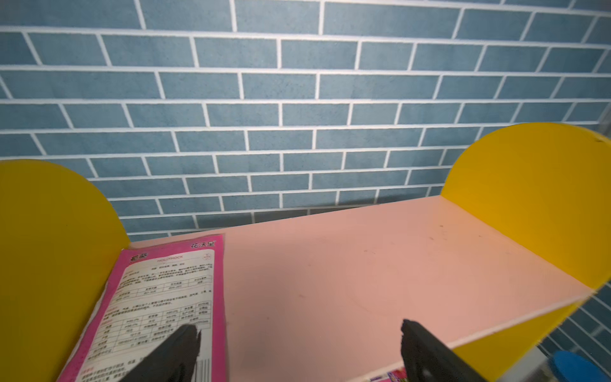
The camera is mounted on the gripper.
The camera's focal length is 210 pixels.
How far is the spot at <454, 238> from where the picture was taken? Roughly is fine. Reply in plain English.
The depth is 29 centimetres.

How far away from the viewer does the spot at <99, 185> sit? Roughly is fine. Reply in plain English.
Depth: 35 centimetres.

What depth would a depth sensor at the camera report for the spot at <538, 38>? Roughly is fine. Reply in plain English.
Approximately 36 centimetres.

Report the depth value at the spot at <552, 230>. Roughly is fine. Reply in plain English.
25 centimetres.

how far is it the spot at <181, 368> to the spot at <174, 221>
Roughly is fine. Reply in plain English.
Just about 40 centimetres.

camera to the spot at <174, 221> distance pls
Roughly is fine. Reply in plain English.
Approximately 42 centimetres.

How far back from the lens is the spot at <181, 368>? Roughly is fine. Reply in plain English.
It's about 8 centimetres away.

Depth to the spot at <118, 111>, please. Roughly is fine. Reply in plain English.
About 30 centimetres from the camera.

